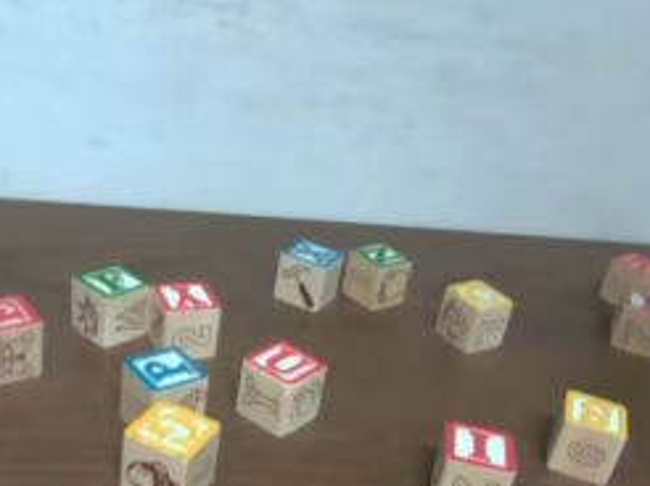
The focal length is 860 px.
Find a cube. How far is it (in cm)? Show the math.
Position in the image: (173, 439)
Endpoints: (125, 438), (213, 475)
Span in pixels = √((213 − 125)² + (475 − 438)²) = 95 px
Real span ≈ 4.0 cm
Distance from the camera = focal length × real span ÷ span in pixels = 860 × 4.0 ÷ 95 = 36.2 cm
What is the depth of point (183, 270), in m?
0.541
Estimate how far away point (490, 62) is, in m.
0.612
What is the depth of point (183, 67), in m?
0.572
